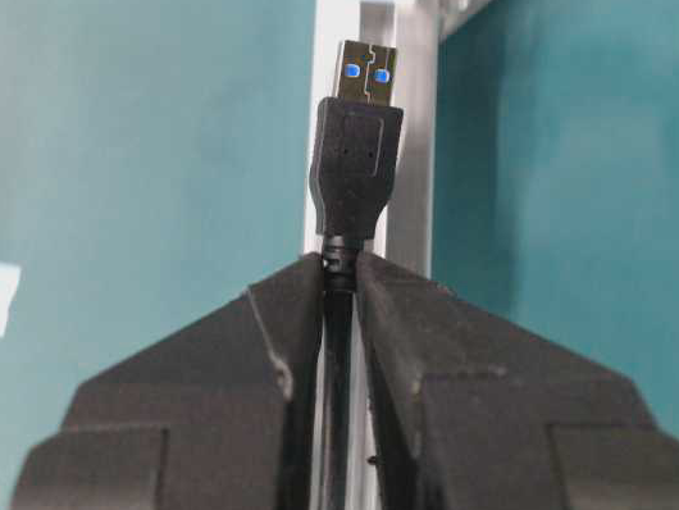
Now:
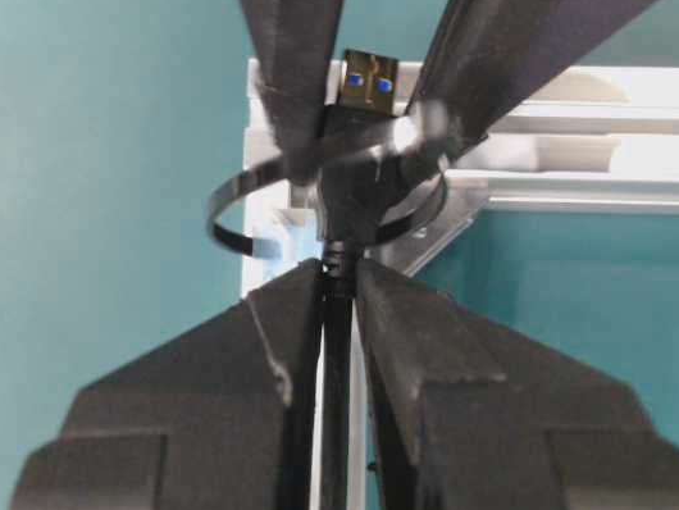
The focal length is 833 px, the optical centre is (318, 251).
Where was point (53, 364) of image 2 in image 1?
[130, 95]
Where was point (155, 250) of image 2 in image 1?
out of view
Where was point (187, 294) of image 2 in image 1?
[258, 33]
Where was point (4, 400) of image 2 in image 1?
[84, 126]
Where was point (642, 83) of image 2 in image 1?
out of view
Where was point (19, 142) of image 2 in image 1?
out of view
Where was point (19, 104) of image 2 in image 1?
out of view
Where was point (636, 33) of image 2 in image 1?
out of view
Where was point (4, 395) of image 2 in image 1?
[84, 121]
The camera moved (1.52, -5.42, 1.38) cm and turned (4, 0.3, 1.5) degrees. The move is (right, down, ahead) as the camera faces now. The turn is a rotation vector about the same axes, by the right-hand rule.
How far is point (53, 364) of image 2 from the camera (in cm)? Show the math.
Same point in image 1: (130, 95)
Lens distortion: small
Without the rotation = (130, 95) rotated by (-4, -0.3, -1.5) degrees = (124, 159)
Parallax in y = 159 - 364 = -205 px
Pixels from centre = 159 - 251 = -92 px
Depth = (focal length * move down - pixels from centre * move ahead) / parallax = (833 * (-5.42) - (-92) * 1.38) / (-205) = (-4514.86 - (-126.96)) / (-205) = -4387.9 / (-205) = 21.4 cm
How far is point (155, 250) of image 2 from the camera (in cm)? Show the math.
Same point in image 1: out of view, so can't triangulate
Estimated depth ~ 22.1 cm
